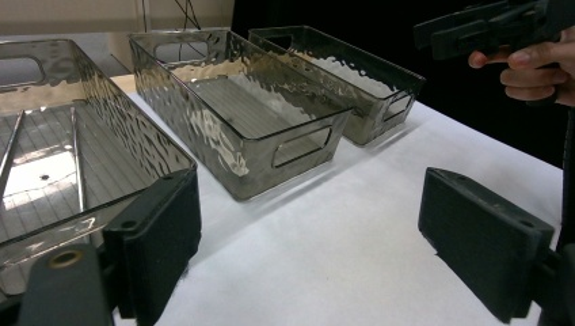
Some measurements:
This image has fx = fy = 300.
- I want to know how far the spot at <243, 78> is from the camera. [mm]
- 469 mm
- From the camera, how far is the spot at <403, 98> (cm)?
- 42.5 cm
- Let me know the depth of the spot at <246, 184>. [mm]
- 276 mm
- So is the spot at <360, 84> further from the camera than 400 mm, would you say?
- yep
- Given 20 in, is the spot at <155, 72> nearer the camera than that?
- yep
